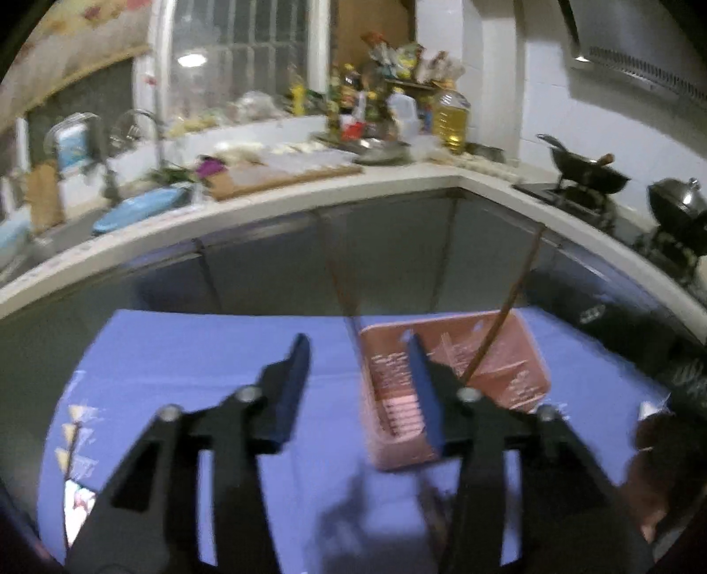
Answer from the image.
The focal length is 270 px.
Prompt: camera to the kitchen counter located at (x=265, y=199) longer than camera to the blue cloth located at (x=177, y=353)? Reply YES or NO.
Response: YES

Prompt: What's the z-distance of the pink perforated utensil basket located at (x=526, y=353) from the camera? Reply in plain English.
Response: In this image, the depth of the pink perforated utensil basket located at (x=526, y=353) is roughly 222 millimeters.

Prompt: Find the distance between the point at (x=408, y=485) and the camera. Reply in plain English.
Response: The depth at the point at (x=408, y=485) is 202 millimeters.

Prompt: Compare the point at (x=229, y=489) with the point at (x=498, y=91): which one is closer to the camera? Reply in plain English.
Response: The point at (x=229, y=489) and the point at (x=498, y=91) differ in depth, and the closer of them is the point at (x=229, y=489).

